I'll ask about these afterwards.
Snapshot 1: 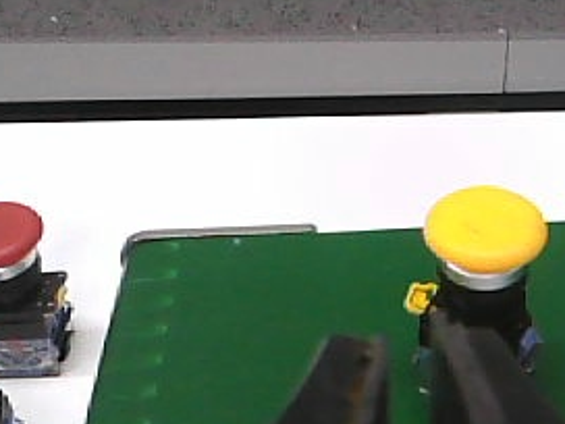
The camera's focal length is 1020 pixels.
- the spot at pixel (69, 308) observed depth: 18.9 in
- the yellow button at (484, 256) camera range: 12.4 in
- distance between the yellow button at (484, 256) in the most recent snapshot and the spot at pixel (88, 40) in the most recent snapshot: 13.7 in
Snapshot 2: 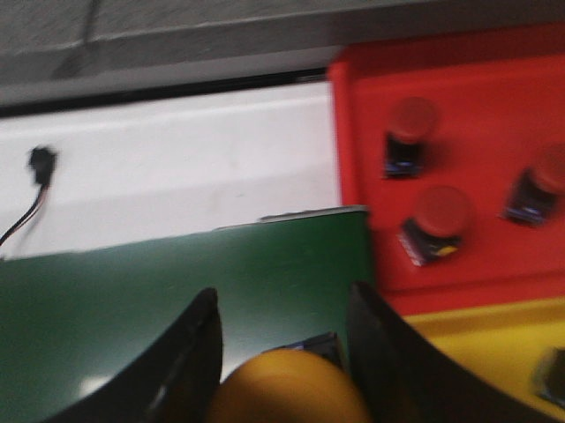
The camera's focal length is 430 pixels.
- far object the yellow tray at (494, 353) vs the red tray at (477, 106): the red tray
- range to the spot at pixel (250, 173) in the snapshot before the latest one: 22.5 in
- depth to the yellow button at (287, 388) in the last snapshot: 3.6 in
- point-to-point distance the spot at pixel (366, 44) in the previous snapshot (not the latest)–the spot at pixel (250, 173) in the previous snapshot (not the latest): 4.0 in
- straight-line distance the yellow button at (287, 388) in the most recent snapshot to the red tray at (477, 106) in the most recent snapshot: 15.3 in
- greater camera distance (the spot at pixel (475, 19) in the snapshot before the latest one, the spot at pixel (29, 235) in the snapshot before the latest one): the spot at pixel (475, 19) in the snapshot before the latest one
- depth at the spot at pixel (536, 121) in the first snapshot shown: 23.3 in
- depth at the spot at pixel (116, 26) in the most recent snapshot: 14.7 in
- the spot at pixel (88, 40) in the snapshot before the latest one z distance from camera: 23.5 in
